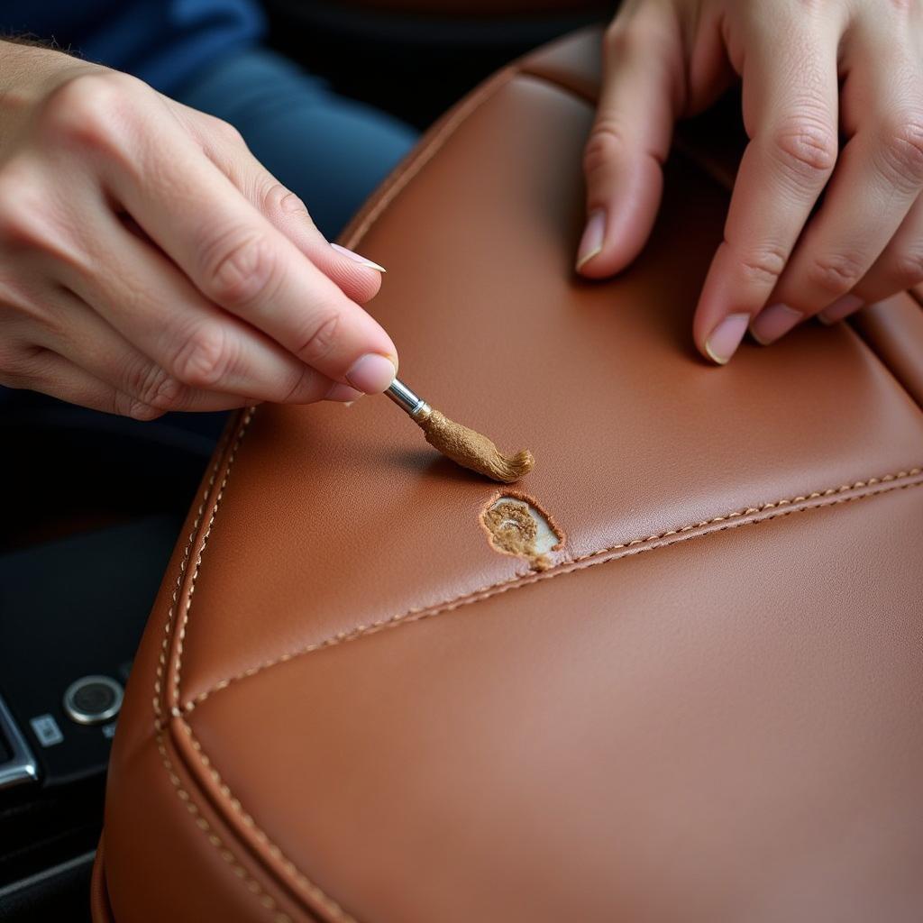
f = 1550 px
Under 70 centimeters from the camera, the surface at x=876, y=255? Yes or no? yes
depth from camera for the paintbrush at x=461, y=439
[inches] 13.8 inches, roughly.
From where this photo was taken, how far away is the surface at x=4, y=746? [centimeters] I'd estimate 39.0 centimeters.
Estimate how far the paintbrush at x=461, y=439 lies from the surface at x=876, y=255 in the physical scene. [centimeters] Around 12.3 centimeters.
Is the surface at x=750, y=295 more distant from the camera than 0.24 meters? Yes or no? yes
